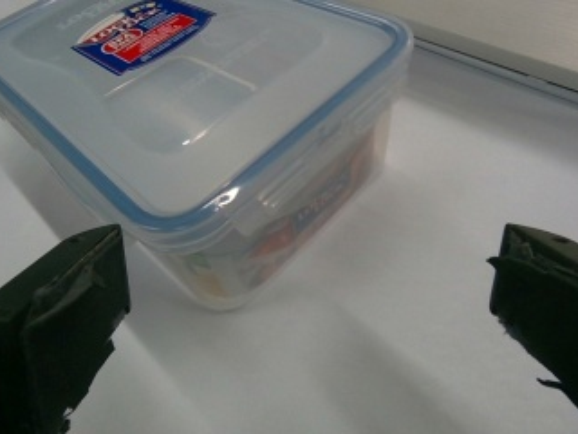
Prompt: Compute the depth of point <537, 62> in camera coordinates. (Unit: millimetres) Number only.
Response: 206

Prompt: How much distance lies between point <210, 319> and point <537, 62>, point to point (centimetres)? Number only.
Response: 20.7

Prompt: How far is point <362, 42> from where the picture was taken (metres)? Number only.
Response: 0.148

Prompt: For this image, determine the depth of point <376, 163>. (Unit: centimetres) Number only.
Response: 19.6

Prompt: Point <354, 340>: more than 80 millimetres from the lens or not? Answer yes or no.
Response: yes

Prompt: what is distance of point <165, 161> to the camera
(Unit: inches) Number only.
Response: 4.9

